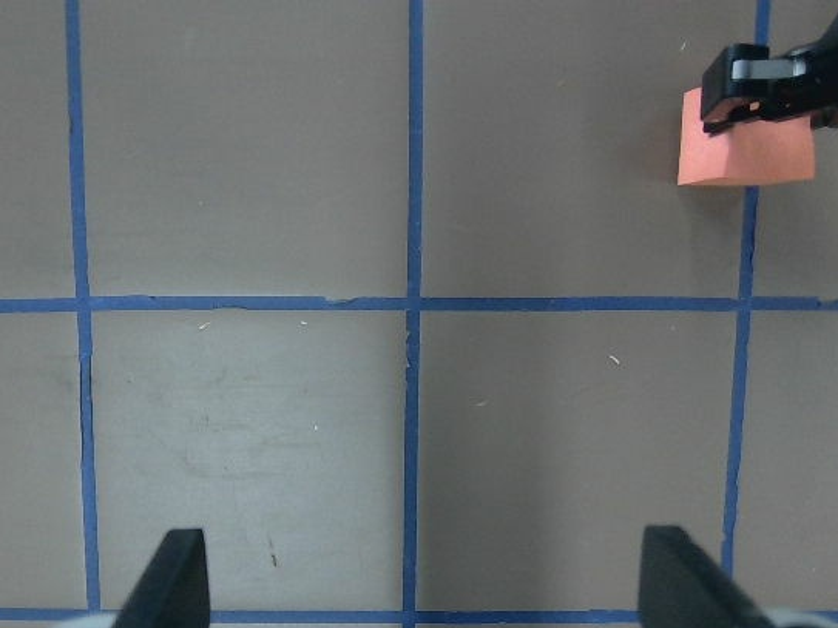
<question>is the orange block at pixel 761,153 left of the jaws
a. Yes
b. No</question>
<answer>b. No</answer>
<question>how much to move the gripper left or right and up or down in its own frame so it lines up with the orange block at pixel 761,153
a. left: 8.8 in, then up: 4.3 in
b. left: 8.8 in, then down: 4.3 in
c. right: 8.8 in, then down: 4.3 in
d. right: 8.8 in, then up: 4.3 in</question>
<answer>d. right: 8.8 in, then up: 4.3 in</answer>
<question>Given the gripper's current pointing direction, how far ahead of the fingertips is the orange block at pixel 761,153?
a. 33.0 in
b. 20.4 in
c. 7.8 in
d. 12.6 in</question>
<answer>d. 12.6 in</answer>
